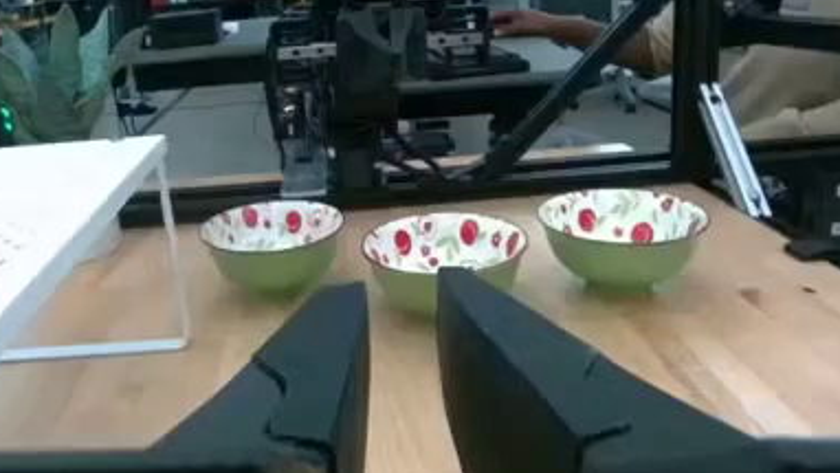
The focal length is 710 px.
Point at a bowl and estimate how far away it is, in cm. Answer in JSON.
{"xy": [262, 262], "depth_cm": 54.8}
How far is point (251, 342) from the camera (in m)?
0.506
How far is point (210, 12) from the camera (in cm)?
125.0
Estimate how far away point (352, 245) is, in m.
0.664
